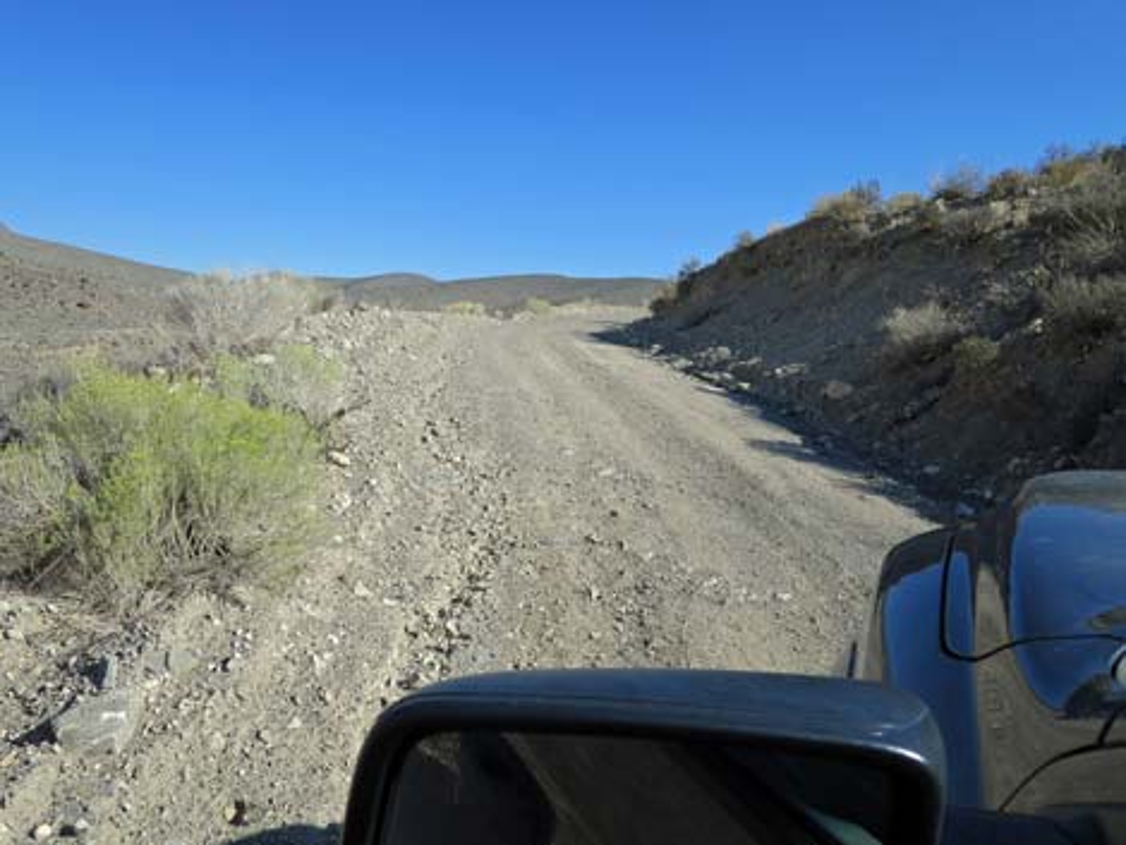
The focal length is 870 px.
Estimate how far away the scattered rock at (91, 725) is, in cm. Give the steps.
Edge pixels: (51, 728), (142, 704)
True size ~ 39.9 cm
Size in pixels = sqrt((142 - 51)**2 + (728 - 704)**2) = 94 px
Distance from the camera = focal length * true size / size in pixels = 870 * 39.9 / 94 = 369.3 cm
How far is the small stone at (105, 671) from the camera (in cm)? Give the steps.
Edge pixels: (107, 655), (107, 690)
True size ~ 16.2 cm
Size in pixels = 690 - 655 = 35 px
Distance from the camera = focal length * true size / size in pixels = 870 * 16.2 / 35 = 402.7 cm
